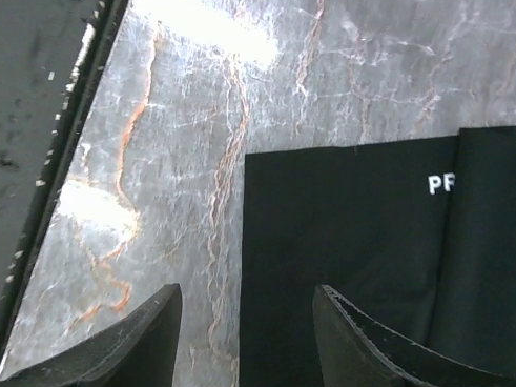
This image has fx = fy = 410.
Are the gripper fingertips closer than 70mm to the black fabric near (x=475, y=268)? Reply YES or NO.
NO
